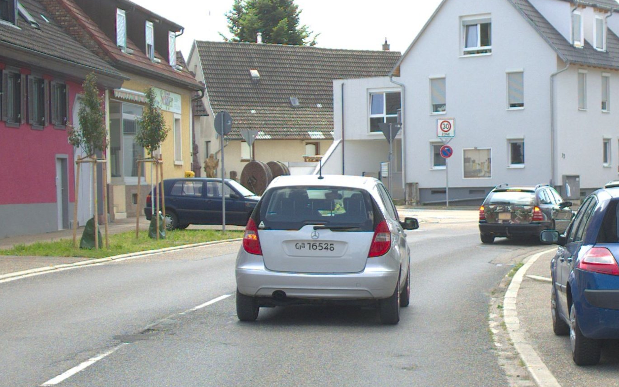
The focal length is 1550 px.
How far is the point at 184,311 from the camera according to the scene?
1783 cm

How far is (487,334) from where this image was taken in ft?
50.8

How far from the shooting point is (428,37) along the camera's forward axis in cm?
7387

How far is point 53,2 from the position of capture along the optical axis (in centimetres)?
4630

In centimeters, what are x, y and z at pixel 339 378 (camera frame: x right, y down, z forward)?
(23, 144, 1212)

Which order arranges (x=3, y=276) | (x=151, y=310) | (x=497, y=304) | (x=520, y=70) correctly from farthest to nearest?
1. (x=520, y=70)
2. (x=3, y=276)
3. (x=497, y=304)
4. (x=151, y=310)

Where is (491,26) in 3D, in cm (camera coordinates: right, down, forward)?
(844, -771, 7188)

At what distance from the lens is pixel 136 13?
49378 millimetres

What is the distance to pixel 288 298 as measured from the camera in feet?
52.6

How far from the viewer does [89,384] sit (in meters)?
11.6

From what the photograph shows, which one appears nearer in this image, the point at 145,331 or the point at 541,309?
the point at 145,331

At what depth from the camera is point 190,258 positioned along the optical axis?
28.9 meters

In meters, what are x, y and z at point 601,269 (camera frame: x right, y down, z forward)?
(2.26, 0.59, 11.91)

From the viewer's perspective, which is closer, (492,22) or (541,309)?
(541,309)

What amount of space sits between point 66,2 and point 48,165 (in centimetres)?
903

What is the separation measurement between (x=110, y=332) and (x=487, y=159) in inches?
2264

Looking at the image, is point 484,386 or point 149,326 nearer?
point 484,386

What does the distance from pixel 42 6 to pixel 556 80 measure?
1233 inches

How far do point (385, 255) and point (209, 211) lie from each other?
25.3 meters

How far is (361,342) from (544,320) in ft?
10.5

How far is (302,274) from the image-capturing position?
51.9 feet

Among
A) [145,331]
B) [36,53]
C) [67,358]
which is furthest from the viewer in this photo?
[36,53]

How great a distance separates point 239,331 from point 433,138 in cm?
5873
